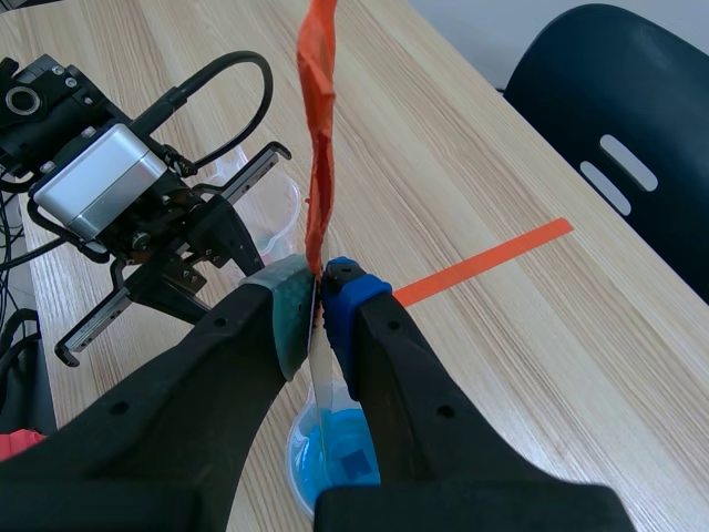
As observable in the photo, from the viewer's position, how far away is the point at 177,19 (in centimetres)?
65.6

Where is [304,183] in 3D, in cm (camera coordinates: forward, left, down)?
(50.4, 6.7, -9.3)

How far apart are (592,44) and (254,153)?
46.7cm

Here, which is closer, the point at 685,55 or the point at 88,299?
the point at 88,299

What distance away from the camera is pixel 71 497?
4.5cm

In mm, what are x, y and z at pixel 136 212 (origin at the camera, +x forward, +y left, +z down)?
(226, 118, -27)

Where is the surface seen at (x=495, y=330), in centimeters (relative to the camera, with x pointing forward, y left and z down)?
(42.0, -13.0, 6.5)

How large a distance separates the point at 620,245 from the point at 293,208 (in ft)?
1.203

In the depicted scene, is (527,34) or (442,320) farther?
(527,34)

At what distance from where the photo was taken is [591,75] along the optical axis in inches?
22.47

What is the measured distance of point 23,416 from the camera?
0.585 m

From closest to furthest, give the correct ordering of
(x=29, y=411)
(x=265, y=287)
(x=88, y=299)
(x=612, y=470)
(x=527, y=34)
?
(x=265, y=287), (x=612, y=470), (x=88, y=299), (x=29, y=411), (x=527, y=34)

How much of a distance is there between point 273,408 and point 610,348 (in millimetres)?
323

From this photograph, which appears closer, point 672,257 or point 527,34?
point 672,257

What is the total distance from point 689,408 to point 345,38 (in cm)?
62.9

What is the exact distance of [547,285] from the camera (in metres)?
0.448

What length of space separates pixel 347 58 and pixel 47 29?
0.443 metres

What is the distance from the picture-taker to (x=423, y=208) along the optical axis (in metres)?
0.491

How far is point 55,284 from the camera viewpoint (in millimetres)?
423

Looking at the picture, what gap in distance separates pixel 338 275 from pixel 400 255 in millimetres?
353

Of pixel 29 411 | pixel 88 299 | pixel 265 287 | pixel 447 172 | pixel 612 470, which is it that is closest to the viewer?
pixel 265 287

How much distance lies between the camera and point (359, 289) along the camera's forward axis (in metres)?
0.102

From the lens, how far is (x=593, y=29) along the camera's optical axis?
571 mm
